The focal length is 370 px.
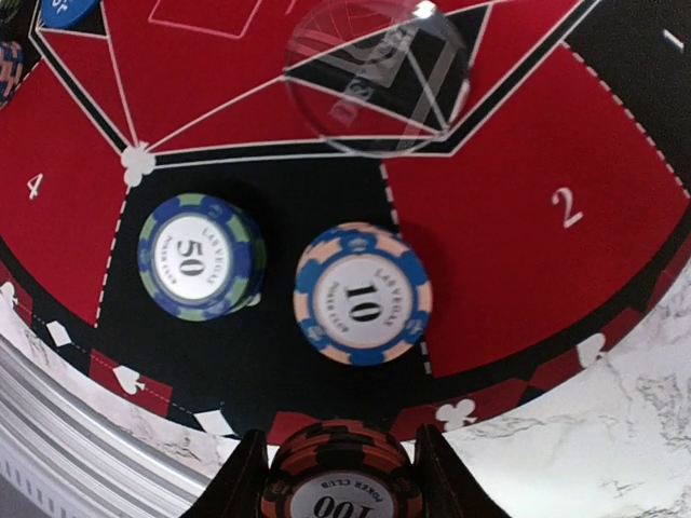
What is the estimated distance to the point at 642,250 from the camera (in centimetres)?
11.4

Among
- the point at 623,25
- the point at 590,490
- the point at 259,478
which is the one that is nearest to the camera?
the point at 259,478

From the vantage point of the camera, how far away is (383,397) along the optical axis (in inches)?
4.99

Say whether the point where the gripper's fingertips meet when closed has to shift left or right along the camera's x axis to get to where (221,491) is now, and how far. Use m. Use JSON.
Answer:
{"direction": "left", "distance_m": 0.024}

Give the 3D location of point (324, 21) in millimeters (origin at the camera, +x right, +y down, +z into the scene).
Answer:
(-4, -82, 112)

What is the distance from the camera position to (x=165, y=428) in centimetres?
13.8

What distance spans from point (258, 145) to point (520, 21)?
10.8 centimetres

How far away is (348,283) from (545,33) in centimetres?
11.8

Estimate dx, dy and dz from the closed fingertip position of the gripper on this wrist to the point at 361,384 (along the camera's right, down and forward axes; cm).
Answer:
(0.8, -0.6, 3.3)

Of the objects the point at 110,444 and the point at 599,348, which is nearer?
the point at 599,348

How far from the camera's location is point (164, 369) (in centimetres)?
13.2

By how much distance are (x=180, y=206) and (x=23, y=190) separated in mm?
102

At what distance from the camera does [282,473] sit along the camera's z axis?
0.077m

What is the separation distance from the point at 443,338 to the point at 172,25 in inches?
6.14

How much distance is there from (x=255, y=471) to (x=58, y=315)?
0.124 meters

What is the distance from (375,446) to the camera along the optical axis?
3.15 inches

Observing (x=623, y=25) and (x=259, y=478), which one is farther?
(x=623, y=25)

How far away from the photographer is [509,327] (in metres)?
0.121

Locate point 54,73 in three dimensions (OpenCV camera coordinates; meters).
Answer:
(-0.129, -0.084, 0.123)

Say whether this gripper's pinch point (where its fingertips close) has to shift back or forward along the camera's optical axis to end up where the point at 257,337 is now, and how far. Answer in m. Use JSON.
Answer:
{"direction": "forward", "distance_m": 0.034}

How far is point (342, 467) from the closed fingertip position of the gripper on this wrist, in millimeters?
17

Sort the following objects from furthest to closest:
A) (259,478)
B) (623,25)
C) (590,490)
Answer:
(590,490) → (623,25) → (259,478)

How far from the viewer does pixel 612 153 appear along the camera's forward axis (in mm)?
111

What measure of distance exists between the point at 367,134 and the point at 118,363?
0.133m

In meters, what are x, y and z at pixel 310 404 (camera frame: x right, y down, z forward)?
(-0.010, 0.054, 0.129)

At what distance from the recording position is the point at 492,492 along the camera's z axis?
0.433 feet
